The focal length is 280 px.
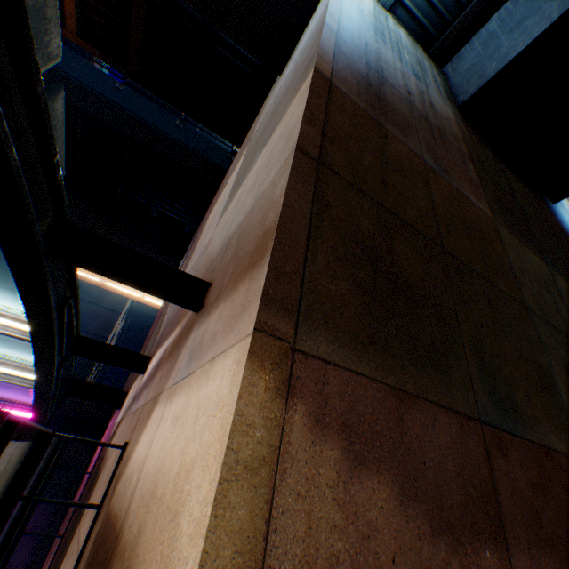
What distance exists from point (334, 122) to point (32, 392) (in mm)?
12436

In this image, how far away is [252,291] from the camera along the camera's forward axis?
1.52 metres

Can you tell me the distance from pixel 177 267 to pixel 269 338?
49.1ft

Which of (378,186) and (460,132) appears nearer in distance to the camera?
(378,186)

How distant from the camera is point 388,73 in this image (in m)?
4.47

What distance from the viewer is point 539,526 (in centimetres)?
174

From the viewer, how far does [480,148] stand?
592cm

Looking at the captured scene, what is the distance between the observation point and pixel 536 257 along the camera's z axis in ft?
14.9

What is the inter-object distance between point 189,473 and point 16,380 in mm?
8034

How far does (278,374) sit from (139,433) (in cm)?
250

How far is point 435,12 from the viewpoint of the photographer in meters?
7.04

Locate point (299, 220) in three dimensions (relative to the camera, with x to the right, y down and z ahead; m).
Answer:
(0.09, -0.40, 1.77)

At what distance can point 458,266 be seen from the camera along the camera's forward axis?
2.76m

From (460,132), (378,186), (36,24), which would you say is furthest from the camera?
(36,24)

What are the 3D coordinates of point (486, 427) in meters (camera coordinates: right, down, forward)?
(1.34, 0.95, 1.89)

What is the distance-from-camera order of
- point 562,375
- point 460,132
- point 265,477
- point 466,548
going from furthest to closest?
point 460,132 → point 562,375 → point 466,548 → point 265,477

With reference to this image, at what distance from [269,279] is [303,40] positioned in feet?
21.2

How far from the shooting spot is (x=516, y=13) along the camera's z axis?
20.1 ft

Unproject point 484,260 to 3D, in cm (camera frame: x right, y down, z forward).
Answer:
(227, -27, 321)

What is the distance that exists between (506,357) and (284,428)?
2.34 meters

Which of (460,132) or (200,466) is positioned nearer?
(200,466)

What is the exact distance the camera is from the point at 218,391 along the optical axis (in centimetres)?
133
